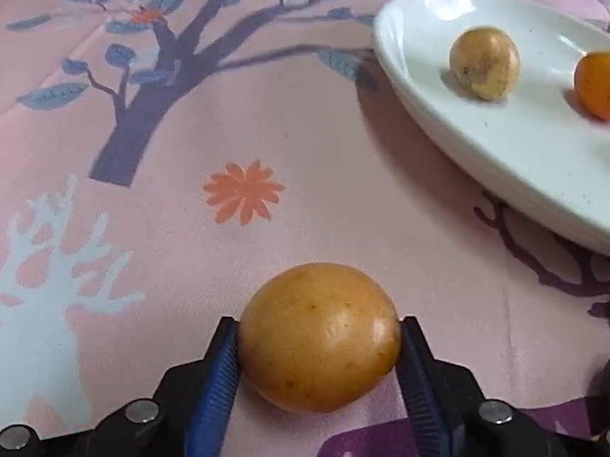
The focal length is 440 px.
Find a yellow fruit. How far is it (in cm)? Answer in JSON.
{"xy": [320, 337], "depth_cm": 10.1}
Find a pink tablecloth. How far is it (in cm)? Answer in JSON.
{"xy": [40, 152], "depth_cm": 18.4}
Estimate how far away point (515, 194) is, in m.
0.150
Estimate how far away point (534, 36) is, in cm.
28.5
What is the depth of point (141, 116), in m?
0.206
